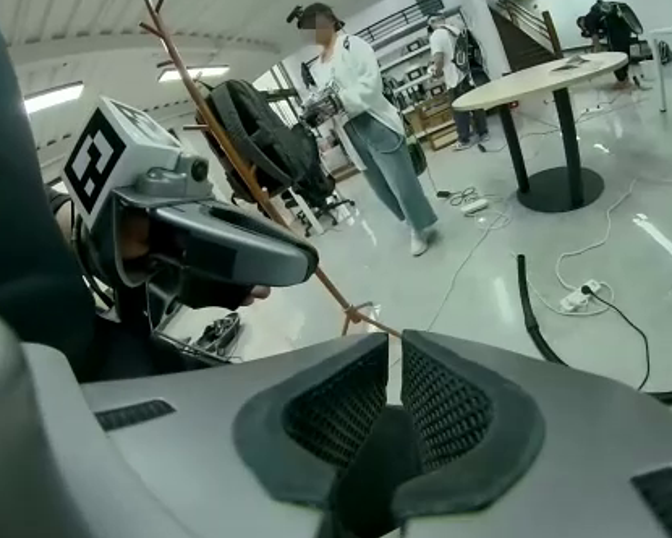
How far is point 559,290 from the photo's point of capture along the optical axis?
2.548 feet

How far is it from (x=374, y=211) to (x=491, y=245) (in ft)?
4.76

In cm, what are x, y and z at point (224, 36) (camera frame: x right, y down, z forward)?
(-179.2, -305.9, 246.0)

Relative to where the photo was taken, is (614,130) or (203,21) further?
(203,21)

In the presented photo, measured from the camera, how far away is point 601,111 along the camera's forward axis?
124.8 centimetres

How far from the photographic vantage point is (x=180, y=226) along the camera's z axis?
0.477 feet

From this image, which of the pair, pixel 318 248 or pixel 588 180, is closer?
pixel 588 180

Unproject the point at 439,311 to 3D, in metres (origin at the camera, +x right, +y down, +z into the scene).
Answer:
(0.488, 0.223, 1.131)

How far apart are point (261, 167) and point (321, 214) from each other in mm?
2187

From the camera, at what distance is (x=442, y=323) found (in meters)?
1.08

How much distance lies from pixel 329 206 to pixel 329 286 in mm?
2041

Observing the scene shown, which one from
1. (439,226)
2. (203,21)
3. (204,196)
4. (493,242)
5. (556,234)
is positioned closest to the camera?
(204,196)

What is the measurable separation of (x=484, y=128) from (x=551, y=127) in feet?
2.68

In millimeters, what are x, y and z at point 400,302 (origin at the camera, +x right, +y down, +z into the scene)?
(349, 191, 1342)

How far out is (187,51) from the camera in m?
2.17

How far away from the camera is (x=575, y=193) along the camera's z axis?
2.971ft

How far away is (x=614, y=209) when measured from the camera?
2.438ft

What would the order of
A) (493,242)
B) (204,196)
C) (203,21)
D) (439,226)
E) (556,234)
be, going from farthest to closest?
1. (203,21)
2. (439,226)
3. (493,242)
4. (556,234)
5. (204,196)

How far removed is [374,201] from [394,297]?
1.58 meters

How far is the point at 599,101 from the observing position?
136.0cm

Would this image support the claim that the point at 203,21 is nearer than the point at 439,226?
No

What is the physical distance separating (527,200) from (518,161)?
267 mm

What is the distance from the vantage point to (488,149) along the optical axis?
207.2cm
